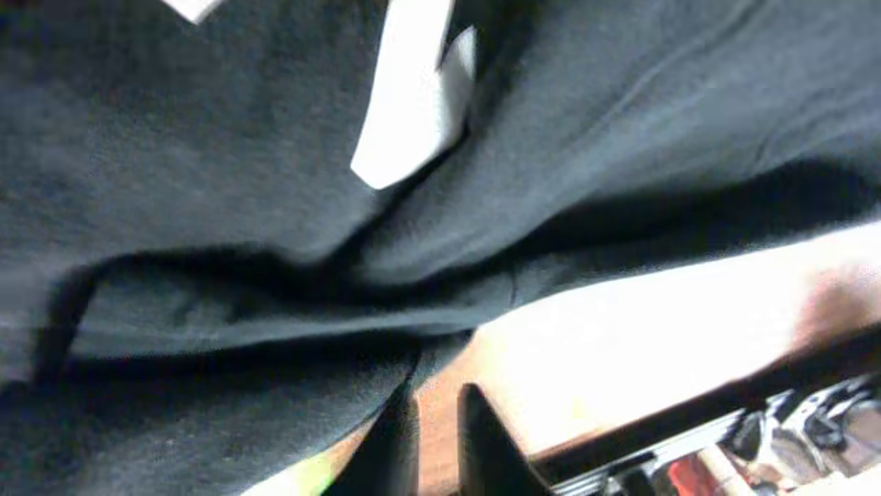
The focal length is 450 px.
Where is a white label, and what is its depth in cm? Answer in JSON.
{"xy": [412, 95], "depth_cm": 12.5}
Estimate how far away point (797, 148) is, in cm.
19.4
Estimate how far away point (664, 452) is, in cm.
38.2
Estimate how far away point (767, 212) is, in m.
0.209
